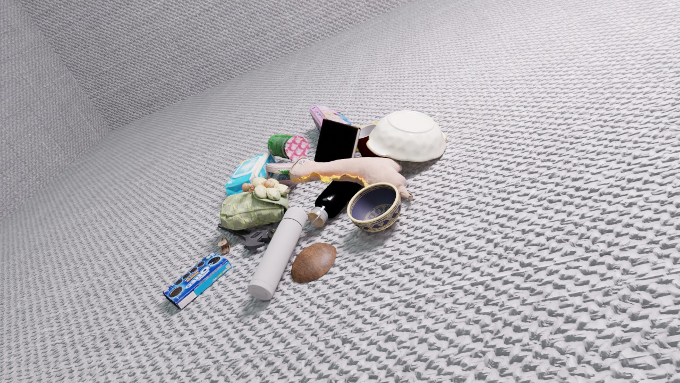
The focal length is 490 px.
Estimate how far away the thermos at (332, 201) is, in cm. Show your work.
Edge pixels: (353, 182), (314, 227)
Real size parallel to the image plane ≈ 13.9 cm
Size in the image = √((353 - 314)² + (227 - 182)²) = 60 px
Distance = focal length · real size / size in the image = 490 · 13.9 / 60 = 113.5 cm
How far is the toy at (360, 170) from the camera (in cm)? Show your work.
Edge pixels: (289, 174), (411, 194)
Real size parallel to the image plane ≈ 27.8 cm
Size in the image = √((411 - 289)² + (194 - 174)²) = 124 px
Distance = focal length · real size / size in the image = 490 · 27.8 / 124 = 109.9 cm
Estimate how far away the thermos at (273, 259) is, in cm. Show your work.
Edge pixels: (298, 207), (257, 299)
Real size parallel to the image plane ≈ 21.3 cm
Size in the image = √((298 - 257)² + (299 - 207)²) = 101 px
Distance = focal length · real size / size in the image = 490 · 21.3 / 101 = 103.3 cm
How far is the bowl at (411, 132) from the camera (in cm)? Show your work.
Edge pixels: (370, 132), (446, 145)
Real size parallel to the image plane ≈ 18.6 cm
Size in the image = √((446 - 370)² + (145 - 132)²) = 77 px
Distance = focal length · real size / size in the image = 490 · 18.6 / 77 = 118.4 cm
